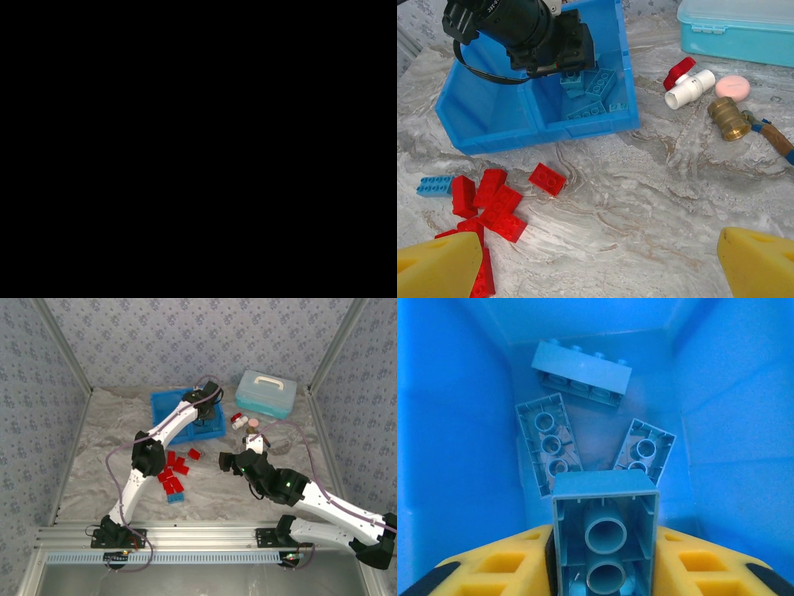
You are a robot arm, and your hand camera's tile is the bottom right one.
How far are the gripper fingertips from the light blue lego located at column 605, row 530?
0.016m
